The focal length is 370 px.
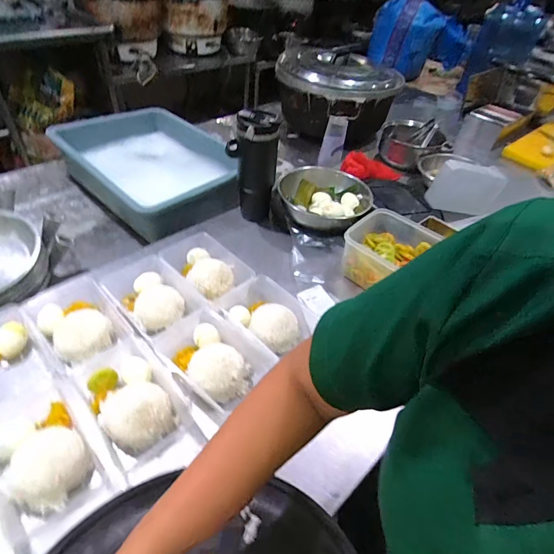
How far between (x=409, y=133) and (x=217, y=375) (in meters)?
1.004

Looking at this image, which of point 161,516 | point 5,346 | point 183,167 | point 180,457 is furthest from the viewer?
point 183,167

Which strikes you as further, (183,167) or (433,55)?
(433,55)

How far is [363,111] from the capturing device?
130.1 cm

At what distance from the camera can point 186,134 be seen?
3.797 feet

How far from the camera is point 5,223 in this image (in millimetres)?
728

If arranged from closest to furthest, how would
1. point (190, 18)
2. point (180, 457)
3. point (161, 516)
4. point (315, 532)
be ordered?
point (161, 516) < point (315, 532) < point (180, 457) < point (190, 18)

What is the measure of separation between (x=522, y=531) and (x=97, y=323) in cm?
60.8

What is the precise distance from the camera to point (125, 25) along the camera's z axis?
2170 millimetres

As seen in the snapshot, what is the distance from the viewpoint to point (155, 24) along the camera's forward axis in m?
2.212

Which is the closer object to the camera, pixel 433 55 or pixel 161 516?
pixel 161 516

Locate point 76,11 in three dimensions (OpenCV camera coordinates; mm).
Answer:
(-1079, -1429, 1967)

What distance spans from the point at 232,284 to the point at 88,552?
428mm

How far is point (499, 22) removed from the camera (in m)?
1.873

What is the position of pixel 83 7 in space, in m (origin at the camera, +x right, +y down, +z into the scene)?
(-1.048, -1.461, 1.979)

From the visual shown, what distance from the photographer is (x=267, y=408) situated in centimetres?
33.8

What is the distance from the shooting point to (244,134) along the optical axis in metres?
0.741

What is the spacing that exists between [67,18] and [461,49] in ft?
6.845

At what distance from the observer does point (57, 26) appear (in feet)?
6.213

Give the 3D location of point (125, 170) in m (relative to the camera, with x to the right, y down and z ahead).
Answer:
(-0.491, -0.345, 1.180)

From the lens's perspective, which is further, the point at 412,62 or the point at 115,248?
the point at 412,62

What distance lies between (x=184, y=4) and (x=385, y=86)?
1.709 metres

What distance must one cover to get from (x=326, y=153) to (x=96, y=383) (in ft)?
3.051
